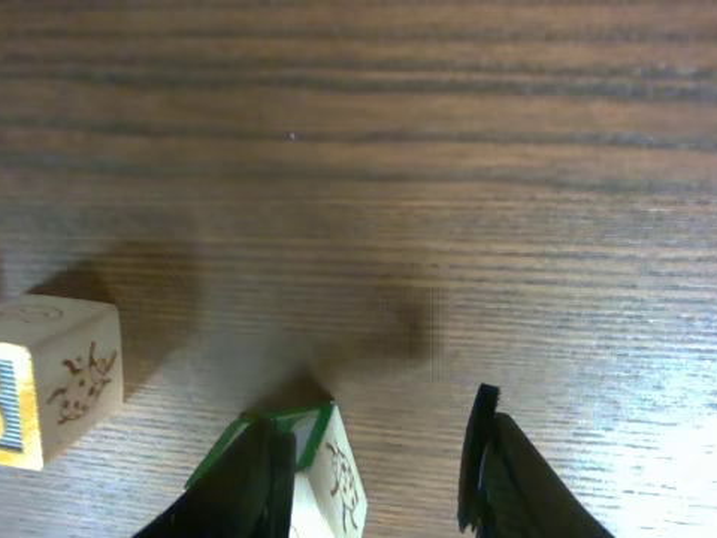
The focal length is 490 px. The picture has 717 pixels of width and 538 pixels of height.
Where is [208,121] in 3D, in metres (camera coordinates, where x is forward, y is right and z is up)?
(0.115, -0.036, 0.035)

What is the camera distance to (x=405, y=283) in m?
0.117

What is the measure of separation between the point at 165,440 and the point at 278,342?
0.154ft

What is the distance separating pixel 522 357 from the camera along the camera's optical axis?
0.117 metres

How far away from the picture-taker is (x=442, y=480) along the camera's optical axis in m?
0.127

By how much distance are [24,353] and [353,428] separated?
0.078 meters

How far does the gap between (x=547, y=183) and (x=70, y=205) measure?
119 mm

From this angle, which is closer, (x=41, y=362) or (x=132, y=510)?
(x=41, y=362)

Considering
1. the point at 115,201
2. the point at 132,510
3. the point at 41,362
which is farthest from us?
the point at 132,510

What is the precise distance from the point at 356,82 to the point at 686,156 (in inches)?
2.86

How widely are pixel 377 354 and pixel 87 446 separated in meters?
0.092

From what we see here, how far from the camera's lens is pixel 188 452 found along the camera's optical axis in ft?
0.448

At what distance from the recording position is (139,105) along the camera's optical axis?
117mm

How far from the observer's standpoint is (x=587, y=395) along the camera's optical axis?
116 millimetres

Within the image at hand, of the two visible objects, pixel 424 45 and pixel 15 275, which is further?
pixel 15 275

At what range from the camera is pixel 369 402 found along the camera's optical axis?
125mm

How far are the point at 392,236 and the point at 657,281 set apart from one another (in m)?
0.060

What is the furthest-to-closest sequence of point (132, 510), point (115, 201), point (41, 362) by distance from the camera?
point (132, 510)
point (115, 201)
point (41, 362)

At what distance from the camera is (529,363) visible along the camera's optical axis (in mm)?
117

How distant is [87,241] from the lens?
0.416ft

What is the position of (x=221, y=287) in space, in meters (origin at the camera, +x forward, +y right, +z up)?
(0.124, -0.035, -0.005)

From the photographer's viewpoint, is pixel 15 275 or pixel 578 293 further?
pixel 15 275

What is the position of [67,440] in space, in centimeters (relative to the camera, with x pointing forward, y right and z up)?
(11.4, -7.0, -4.1)
